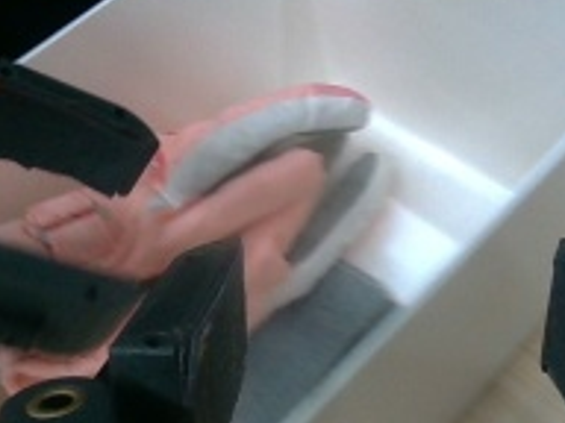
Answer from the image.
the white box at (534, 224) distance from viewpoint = 21.1 centimetres.
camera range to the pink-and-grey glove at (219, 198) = 26.9 centimetres.
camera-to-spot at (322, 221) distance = 31.2 centimetres.
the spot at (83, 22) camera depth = 30.2 centimetres.
